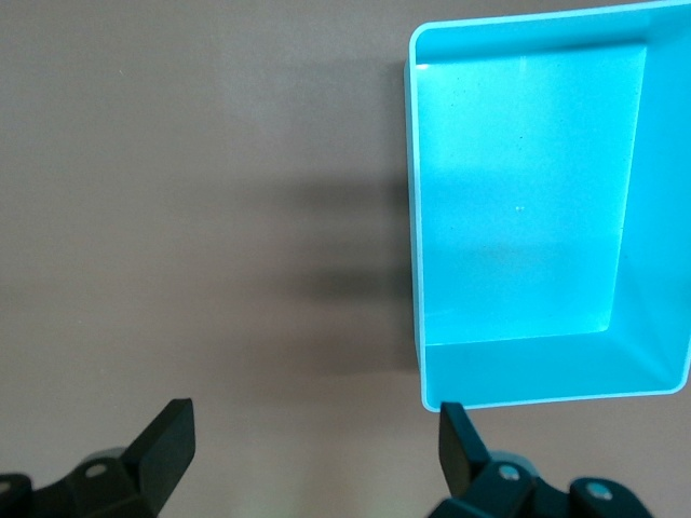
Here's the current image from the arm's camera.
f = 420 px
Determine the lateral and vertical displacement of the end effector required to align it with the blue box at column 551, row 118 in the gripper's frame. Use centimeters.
You'd move 20.6 centimeters to the right and 16.7 centimeters up.

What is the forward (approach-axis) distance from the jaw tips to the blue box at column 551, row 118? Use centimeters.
About 24.9 centimeters.

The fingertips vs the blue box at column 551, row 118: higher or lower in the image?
The fingertips are lower in the image.

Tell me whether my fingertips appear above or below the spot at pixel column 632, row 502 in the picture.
The fingertips appear above the spot at pixel column 632, row 502 in the picture.

